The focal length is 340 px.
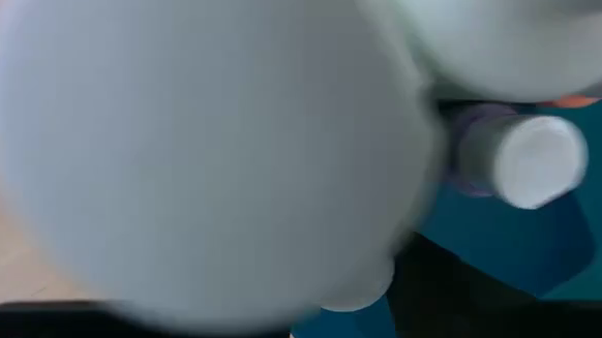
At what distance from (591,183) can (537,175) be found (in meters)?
0.154

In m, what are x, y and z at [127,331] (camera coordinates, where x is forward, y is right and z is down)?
(0.036, -0.019, 0.018)

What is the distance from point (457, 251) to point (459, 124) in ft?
0.433

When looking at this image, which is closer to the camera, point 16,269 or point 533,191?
point 533,191

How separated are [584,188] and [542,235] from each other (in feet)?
0.124

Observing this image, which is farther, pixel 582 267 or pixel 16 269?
pixel 582 267

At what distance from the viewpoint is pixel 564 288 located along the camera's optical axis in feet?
0.732

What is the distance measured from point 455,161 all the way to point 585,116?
132mm

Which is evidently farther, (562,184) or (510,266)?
(510,266)

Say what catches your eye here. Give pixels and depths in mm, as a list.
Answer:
- purple bottle [516, 160]: 91 mm

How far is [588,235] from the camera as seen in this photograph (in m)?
0.216

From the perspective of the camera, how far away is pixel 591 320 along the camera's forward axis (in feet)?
0.113

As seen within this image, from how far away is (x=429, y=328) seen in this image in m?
0.069

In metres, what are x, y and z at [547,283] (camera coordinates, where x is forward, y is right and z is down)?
(0.223, 0.169, 0.079)

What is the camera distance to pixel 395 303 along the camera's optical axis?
0.288 ft

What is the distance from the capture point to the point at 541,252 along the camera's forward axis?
0.712 ft

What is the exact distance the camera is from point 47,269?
0.190 m

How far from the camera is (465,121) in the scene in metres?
0.108
